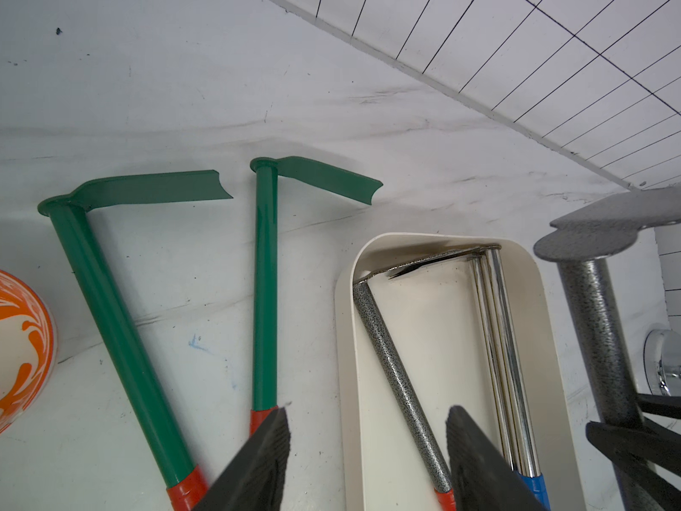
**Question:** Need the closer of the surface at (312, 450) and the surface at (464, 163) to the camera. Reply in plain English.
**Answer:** In the comparison between the surface at (312, 450) and the surface at (464, 163), the closer to the camera is the surface at (312, 450).

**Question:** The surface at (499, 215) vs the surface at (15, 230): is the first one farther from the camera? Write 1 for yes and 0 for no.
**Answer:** 1

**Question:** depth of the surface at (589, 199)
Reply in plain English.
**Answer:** The surface at (589, 199) lies at roughly 54.9cm from the camera.

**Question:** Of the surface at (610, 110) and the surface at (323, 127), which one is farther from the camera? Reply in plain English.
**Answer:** Comparing the surface at (610, 110) and the surface at (323, 127), the more distant object is the surface at (610, 110).

